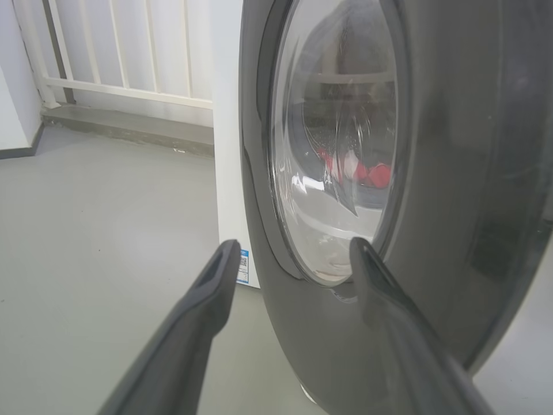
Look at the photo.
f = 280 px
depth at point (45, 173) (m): 1.207
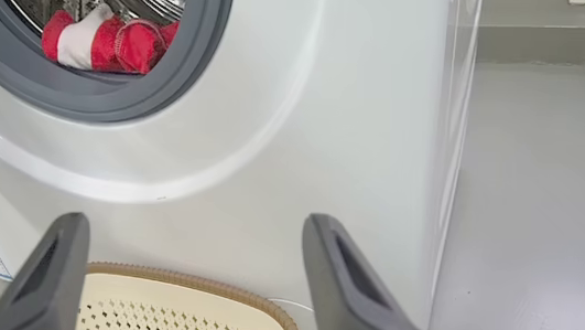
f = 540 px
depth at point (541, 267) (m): 0.693
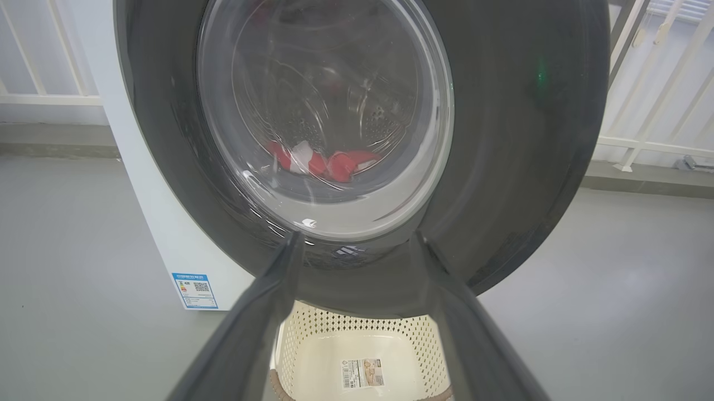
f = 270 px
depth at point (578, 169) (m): 0.180
